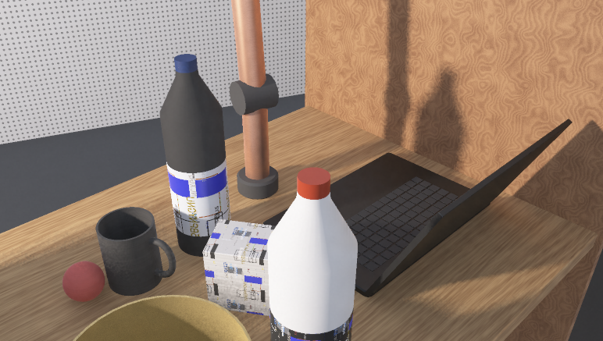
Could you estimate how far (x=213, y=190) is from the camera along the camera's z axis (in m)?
0.83

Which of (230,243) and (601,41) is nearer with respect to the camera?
(230,243)

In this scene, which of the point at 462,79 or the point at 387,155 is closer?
the point at 462,79

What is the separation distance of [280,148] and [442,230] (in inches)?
18.97

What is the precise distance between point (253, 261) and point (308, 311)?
20.6cm

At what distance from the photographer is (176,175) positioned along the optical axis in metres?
0.81

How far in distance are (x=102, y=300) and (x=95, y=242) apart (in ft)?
0.46

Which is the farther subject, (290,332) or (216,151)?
(216,151)

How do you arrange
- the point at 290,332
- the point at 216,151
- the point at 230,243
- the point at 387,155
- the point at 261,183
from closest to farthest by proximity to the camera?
the point at 290,332
the point at 230,243
the point at 216,151
the point at 261,183
the point at 387,155

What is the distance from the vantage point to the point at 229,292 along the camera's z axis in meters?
0.77

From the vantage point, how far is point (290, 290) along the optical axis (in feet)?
1.74

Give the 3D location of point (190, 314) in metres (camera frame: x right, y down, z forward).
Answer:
(-0.131, 0.171, 0.663)

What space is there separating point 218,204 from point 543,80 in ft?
1.82

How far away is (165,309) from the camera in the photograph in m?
0.66

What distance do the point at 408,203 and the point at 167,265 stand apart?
42.3cm

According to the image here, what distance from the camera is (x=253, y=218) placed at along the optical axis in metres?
0.97

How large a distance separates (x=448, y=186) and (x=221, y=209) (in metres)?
0.43

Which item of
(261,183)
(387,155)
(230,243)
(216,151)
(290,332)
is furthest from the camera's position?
(387,155)

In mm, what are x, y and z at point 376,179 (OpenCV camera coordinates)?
(139, 18, 1056)

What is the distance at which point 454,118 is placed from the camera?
1.06m

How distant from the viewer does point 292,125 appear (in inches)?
49.97

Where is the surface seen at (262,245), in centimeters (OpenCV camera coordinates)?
(-5.3, 10.0, 74.9)

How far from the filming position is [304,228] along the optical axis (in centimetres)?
51.1
